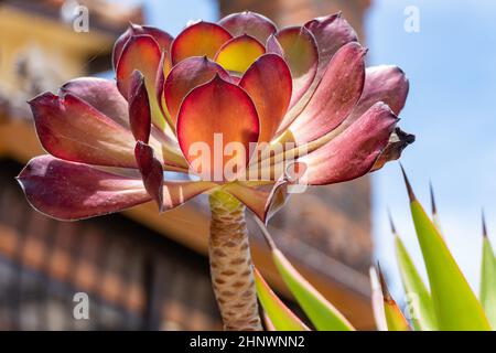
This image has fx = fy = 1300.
Quick check: the thick succulent stem at pixel (232, 265) wider than 50mm? Return a boolean.

false

How long is the aeonium rosette at pixel (217, 118) please in millimetres? Tell me briefly.

Maybe 200mm.

Camera-wise, the green agave leaf at pixel (445, 277) or the dark red petal tip at pixel (139, 108), which is closer? Answer in a sentence.

Pretty sure it's the dark red petal tip.

Before I pick it up, is the pink outer petal at pixel (77, 189) wider than 60mm? Return a boolean.

false

Based on this photo, what's the distance between the dark red petal tip at pixel (139, 108) and the pink outer petal at pixel (77, 189) in millimetres? Answer in a sentence.

It's about 56mm.

How much distance separates the camera from the pink outer petal at pixel (77, 189) in millimetres? Answer in a sentence.

The camera is 648mm from the pink outer petal at pixel (77, 189).

